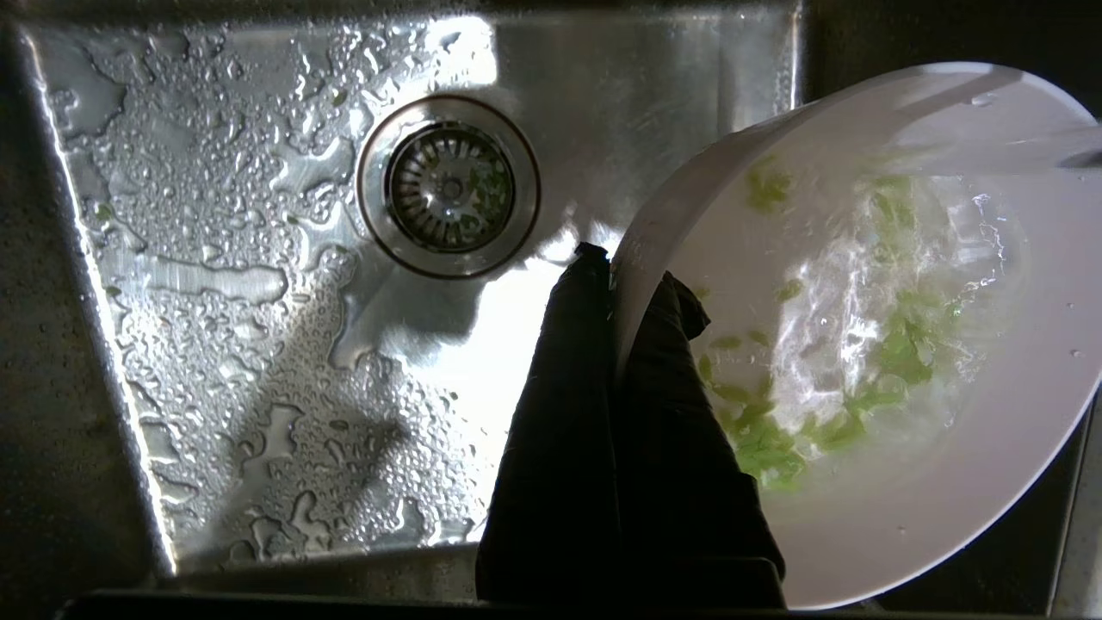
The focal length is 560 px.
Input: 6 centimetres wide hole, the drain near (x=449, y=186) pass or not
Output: No.
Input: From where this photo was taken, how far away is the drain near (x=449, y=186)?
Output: Somewhere near 38.0 centimetres.
